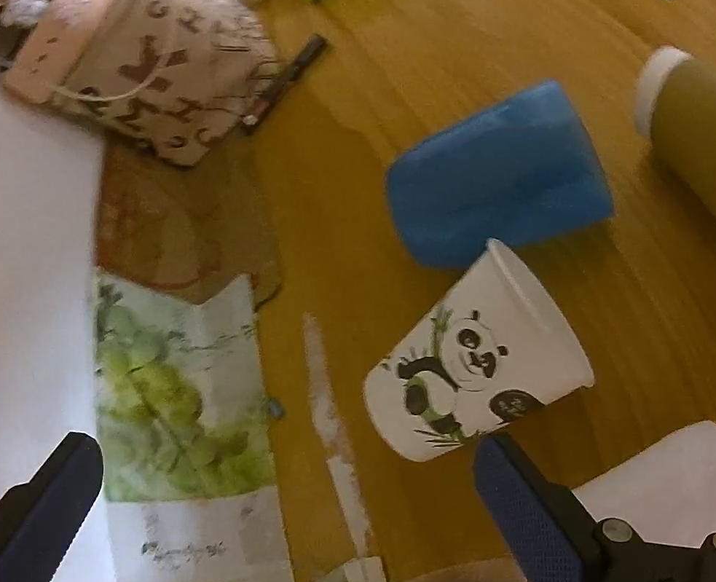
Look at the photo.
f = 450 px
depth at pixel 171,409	28 cm
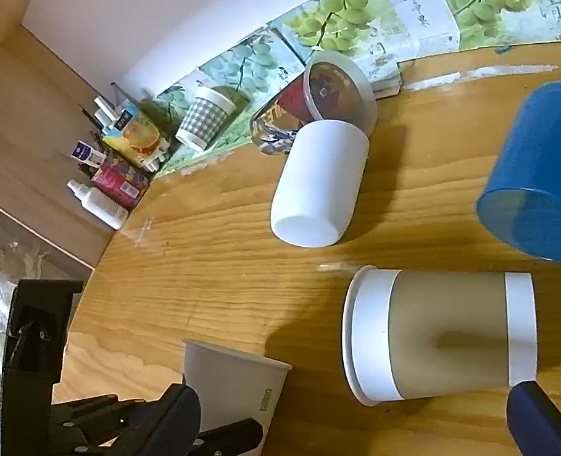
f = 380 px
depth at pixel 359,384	16 cm
